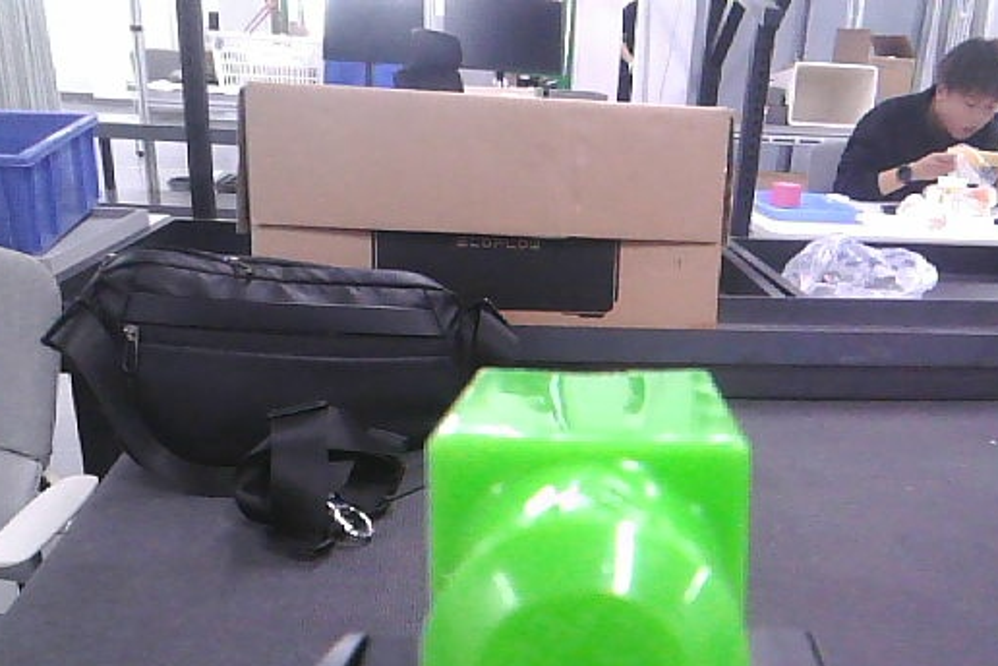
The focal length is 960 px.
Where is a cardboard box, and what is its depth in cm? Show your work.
Pixel: (577, 211)
Edges: (249, 194), (724, 220)
Span in pixels = √((724 - 249)² + (220 - 194)²) = 476 px
Real span ≈ 44.6 cm
Distance = focal length · real span / span in pixels = 960 · 44.6 / 476 = 89.9 cm
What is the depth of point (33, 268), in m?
1.069
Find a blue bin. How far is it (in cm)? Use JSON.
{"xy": [35, 165], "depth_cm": 134.7}
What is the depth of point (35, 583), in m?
0.615
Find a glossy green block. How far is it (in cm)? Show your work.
Pixel: (585, 637)
Edges: (424, 648), (745, 651)
Span in pixels = √((745 - 424)² + (651 - 648)²) = 321 px
Real span ≈ 2.8 cm
Distance = focal length · real span / span in pixels = 960 · 2.8 / 321 = 8.4 cm
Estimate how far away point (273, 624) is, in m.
0.582
